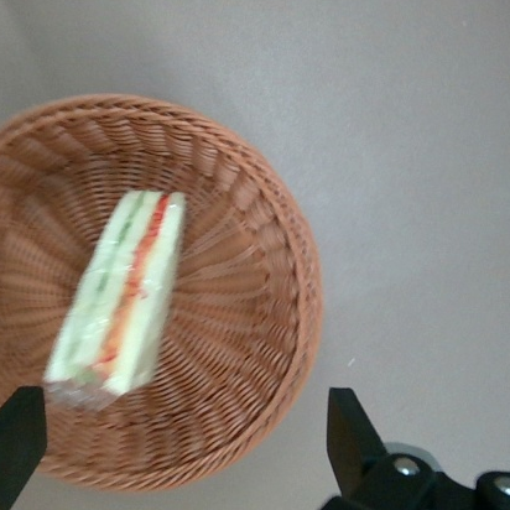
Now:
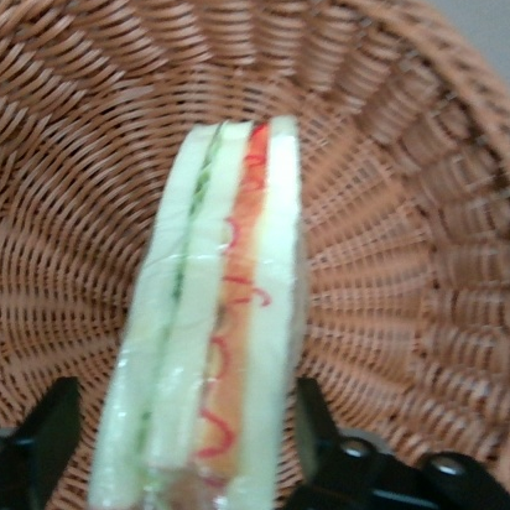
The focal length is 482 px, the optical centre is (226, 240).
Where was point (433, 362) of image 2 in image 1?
[261, 342]
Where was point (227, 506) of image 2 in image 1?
[108, 384]
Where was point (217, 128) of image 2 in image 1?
[141, 194]
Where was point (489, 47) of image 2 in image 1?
[314, 158]
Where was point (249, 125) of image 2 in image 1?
[159, 195]
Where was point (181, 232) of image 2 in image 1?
[108, 256]
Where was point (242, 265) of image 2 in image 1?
[135, 277]
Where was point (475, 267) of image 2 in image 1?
[281, 289]
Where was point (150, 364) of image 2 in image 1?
[81, 320]
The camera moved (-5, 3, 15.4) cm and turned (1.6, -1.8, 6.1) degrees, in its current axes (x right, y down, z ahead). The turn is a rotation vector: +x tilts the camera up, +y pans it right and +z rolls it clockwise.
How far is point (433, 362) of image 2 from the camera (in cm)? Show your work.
In image 1: (261, 342)
Lens distortion: small
Without the rotation = (261, 342) rotated by (-1.6, 1.8, -6.1) degrees = (288, 351)
Disparity in x = 288 - 433 = -145 px
Pixels from centre = 288 - 226 = 62 px
Depth = (focal length * move right - pixels from centre * move ahead) / disparity = (482 * (-5) - 62 * 15.4) / (-145) = (-2410 - 954.8) / (-145) = -3364.8 / (-145) = 23.2 cm
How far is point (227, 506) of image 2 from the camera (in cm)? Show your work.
In image 1: (108, 384)
Lens distortion: small
Without the rotation = (108, 384) rotated by (-1.6, 1.8, -6.1) degrees = (140, 409)
Disparity in y = 409 - 506 = -97 px
Pixels from centre = 409 - 240 = 169 px
Depth = (focal length * move down - pixels from centre * move ahead) / disparity = (482 * 3 - 169 * 15.4) / (-97) = (1446 - 2602.6) / (-97) = -1156.6 / (-97) = 11.9 cm
